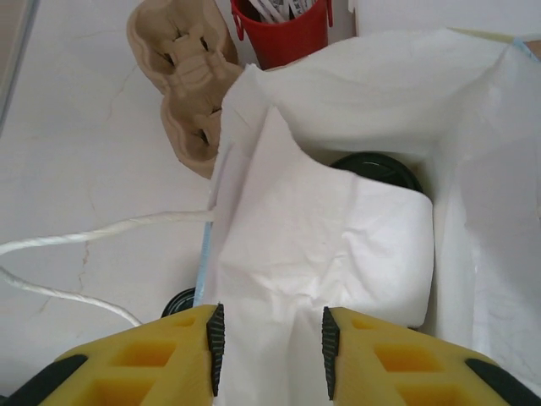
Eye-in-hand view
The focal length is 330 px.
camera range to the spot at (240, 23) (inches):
14.0
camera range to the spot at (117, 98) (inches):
18.7
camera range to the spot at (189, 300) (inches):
13.8
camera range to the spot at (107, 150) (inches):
18.3
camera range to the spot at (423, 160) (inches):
10.2
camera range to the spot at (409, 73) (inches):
6.5
